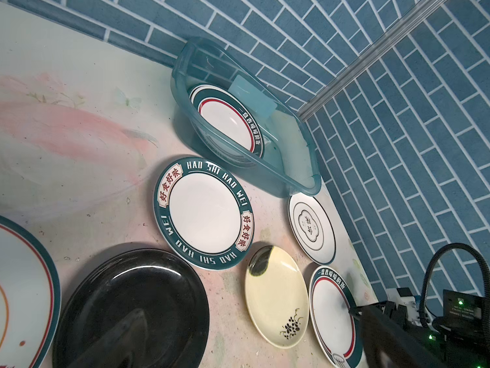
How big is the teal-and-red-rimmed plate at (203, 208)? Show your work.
True size ≈ 17.9 cm
Edge pixels: (177, 160), (230, 266)
Apparent size = √((230 − 177)² + (266 − 160)²) = 119 px
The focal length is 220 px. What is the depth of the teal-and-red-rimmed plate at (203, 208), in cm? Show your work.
Depth = focal length × true size ÷ apparent size = 220 × 17.9 ÷ 119 = 33.1 cm
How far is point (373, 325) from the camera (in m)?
0.083
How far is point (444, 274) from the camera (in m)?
0.589
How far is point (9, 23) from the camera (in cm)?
29.1
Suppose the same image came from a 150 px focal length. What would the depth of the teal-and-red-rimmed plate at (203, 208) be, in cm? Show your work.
Depth = focal length × true size ÷ apparent size = 150 × 17.9 ÷ 119 = 22.6 cm
